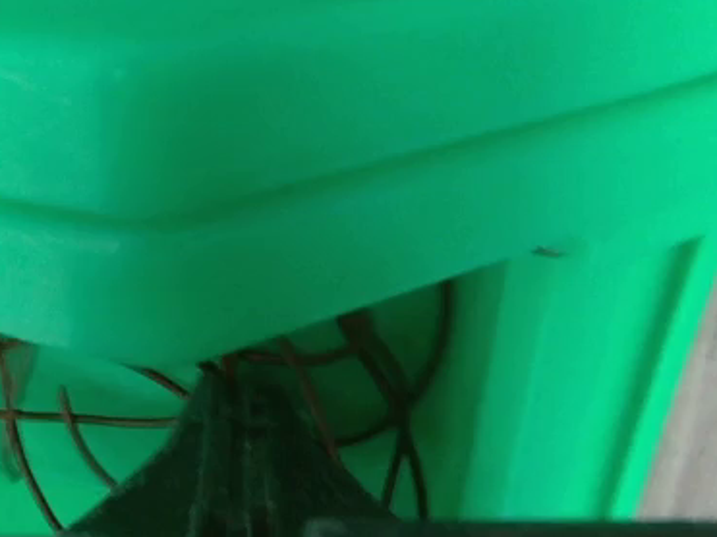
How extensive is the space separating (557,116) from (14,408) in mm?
143

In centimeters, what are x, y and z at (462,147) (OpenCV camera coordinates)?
(0.7, -0.8, 5.9)

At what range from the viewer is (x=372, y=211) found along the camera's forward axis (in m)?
0.06

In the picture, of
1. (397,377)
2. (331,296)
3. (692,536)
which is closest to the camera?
(692,536)

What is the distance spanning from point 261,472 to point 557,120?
0.176 feet

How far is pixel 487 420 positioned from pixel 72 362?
0.10 meters

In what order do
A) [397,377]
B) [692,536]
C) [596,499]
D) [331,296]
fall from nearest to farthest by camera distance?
[692,536]
[331,296]
[596,499]
[397,377]

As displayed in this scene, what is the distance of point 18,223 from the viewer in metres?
0.05

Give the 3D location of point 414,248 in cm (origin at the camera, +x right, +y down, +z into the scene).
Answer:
(0.4, -0.1, 5.9)

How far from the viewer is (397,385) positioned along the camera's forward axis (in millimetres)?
144

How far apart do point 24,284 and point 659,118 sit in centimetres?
5.1

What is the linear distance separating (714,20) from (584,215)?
18 mm

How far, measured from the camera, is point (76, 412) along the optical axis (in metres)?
0.17

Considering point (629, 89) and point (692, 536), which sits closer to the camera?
point (692, 536)

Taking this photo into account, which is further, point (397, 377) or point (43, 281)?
point (397, 377)

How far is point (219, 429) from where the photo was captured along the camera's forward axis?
4.46 inches

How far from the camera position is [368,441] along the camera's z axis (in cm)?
15.1

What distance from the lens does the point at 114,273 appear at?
48 mm

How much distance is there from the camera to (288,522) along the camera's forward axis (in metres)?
0.08

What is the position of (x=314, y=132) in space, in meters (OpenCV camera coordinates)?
(-0.003, -0.008, 0.050)

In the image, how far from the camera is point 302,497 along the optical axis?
89 millimetres

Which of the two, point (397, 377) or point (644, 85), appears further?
point (397, 377)

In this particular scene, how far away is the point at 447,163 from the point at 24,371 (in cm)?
13.3
